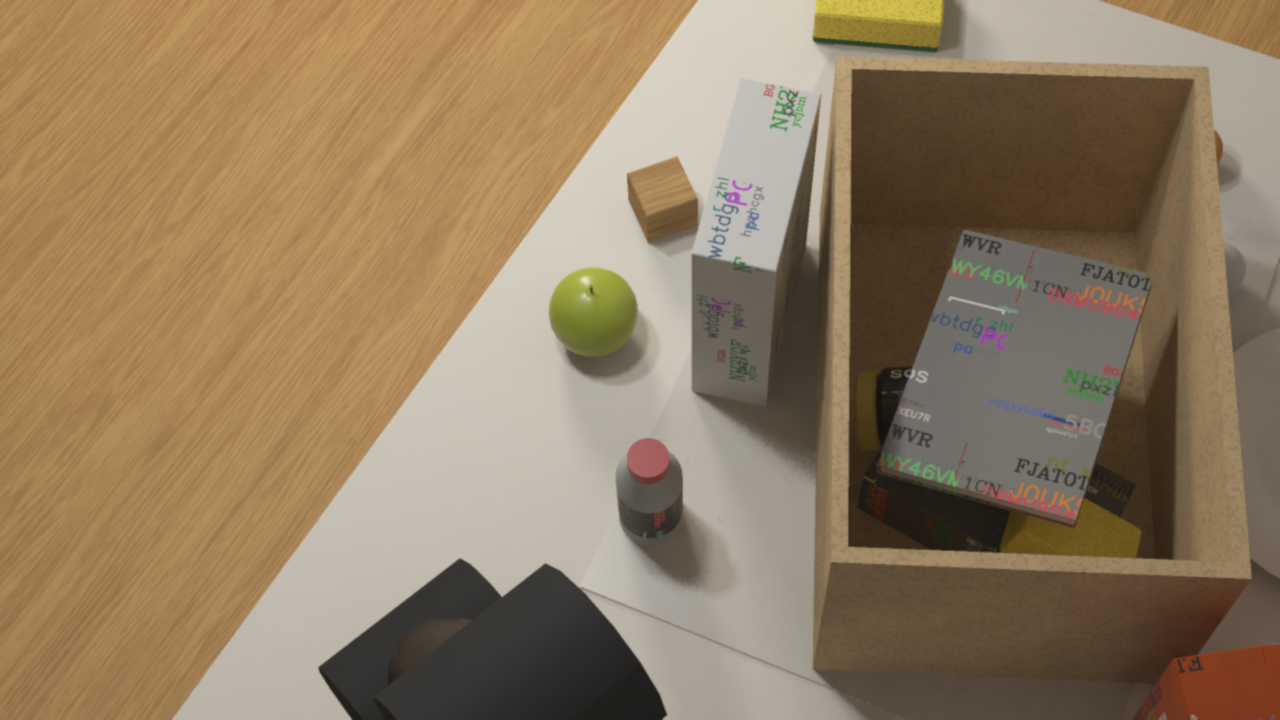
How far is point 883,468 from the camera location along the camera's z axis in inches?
54.78

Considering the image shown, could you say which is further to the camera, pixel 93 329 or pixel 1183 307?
pixel 93 329

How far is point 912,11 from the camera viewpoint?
168.0cm

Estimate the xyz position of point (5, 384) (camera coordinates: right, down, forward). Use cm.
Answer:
(-73.2, 2.8, 236.5)

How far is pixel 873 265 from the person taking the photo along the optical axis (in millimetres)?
1619

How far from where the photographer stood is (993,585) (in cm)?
130.3

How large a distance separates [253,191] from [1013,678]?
1313 mm

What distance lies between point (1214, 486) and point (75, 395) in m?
1.449

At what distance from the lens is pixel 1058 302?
4.697 feet

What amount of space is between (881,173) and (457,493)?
1.327ft

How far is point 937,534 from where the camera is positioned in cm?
148.2

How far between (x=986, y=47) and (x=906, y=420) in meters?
0.446

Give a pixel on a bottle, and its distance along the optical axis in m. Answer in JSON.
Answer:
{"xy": [649, 493], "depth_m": 1.447}

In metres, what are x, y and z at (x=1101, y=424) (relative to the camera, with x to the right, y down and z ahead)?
(0.311, 0.043, 1.379)

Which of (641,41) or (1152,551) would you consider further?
(641,41)

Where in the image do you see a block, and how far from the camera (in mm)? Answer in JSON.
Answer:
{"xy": [662, 199], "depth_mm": 1606}

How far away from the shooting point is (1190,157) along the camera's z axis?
4.710 ft

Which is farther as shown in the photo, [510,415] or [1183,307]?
[510,415]

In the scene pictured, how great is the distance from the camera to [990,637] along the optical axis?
1395 mm
